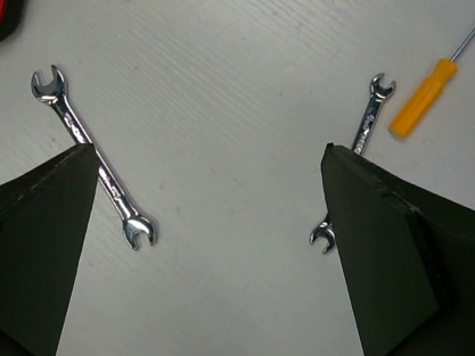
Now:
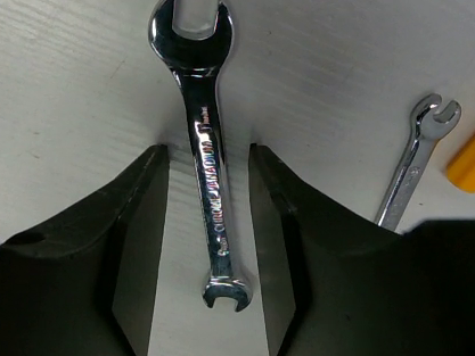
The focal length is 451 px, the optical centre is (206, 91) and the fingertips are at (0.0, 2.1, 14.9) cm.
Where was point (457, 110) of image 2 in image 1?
[393, 85]
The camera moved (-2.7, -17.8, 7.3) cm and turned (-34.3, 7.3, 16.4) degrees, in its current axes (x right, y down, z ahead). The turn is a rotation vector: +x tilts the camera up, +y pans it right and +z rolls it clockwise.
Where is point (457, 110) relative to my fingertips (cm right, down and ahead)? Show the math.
Match in image 1: (393, 85)
Lens distortion: small
Corrected for the turn = (393, 85) rotated by (34.3, -7.3, -16.4) degrees = (311, -276)
Disparity in y = -276 - 110 = -386 px
Pixels from centre = -276 - 91 = -367 px
Depth = (focal length * move down - pixels from centre * move ahead) / disparity = (451 * (-17.8) - (-367) * 7.3) / (-386) = (-8027.8 - (-2679.1)) / (-386) = -5348.7 / (-386) = 13.9 cm
Right of the camera = (x - centre x) * depth / focal length = (457 - 206) * 13.9 / 451 = 7.7 cm
Down from the camera = (y - centre y) * depth / focal length = (110 - 91) * 13.9 / 451 = 0.6 cm
Offset = (right, down, depth) - fingertips = (7.7, 0.6, 13.9) - (0.0, 2.1, 14.9) = (7.7, -1.5, -1.0) cm
Between the fingers? no
